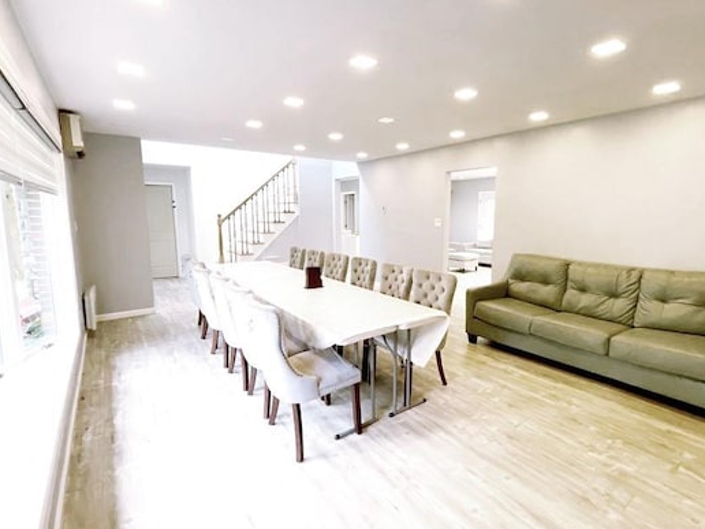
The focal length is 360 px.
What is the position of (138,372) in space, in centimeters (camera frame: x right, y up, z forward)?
(-196, -100, 351)

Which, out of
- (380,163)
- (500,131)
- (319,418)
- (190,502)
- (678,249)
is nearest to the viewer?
(190,502)

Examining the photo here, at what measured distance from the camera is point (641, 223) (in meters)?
3.37

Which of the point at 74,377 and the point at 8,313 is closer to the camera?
the point at 8,313

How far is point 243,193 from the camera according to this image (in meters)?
8.17

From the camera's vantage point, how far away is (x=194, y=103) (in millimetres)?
3444

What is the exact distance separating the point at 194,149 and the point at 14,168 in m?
6.12

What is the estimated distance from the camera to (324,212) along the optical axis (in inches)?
323

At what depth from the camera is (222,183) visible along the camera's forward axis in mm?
7947

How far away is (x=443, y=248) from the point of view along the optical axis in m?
5.65

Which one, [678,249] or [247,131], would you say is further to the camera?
[247,131]

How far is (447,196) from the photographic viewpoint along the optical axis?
5.55 meters

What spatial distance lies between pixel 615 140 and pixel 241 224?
6.62 m

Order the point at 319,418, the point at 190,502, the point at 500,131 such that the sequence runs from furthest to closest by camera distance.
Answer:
1. the point at 500,131
2. the point at 319,418
3. the point at 190,502

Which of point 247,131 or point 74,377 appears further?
point 247,131

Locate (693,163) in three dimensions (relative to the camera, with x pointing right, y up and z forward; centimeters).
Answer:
(310, 92, 300)

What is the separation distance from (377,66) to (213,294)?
2.28m

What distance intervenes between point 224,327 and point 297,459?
137 cm

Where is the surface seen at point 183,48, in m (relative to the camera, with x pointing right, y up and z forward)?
(-1.04, 1.35, 2.31)

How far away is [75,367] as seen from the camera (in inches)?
122

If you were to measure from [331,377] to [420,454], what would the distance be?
2.35 feet

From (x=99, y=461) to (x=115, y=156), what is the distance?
4.14 metres

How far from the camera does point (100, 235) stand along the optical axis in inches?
199
